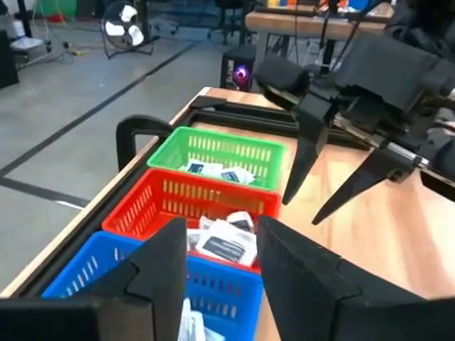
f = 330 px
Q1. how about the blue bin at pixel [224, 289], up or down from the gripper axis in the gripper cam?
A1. Down.

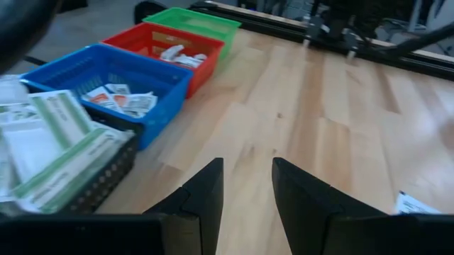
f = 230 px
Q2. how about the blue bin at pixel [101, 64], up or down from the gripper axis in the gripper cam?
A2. Up.

